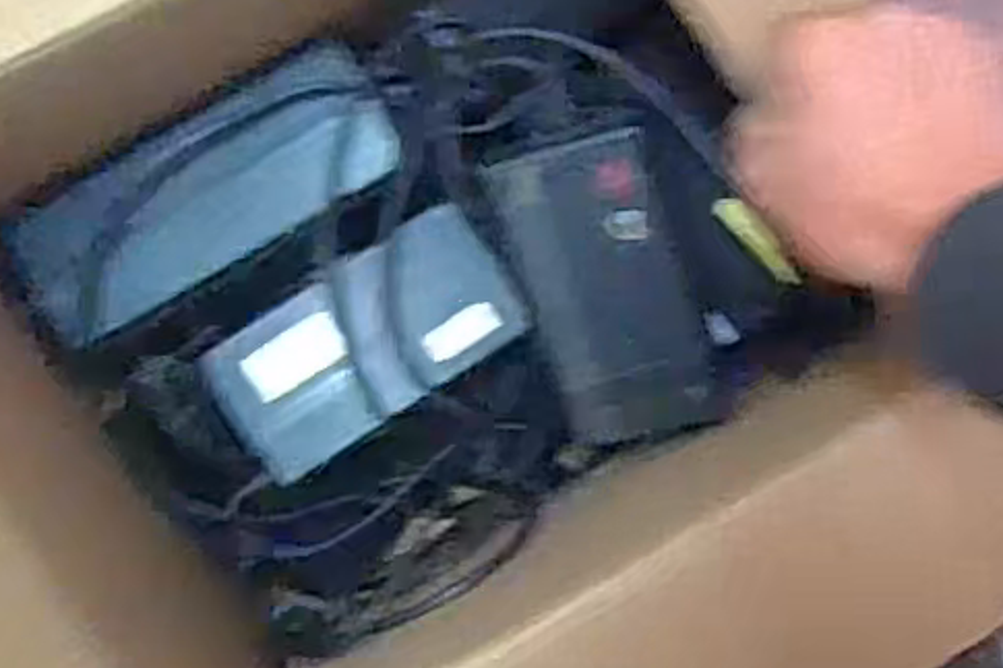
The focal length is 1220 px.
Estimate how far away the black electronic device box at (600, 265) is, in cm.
63.2
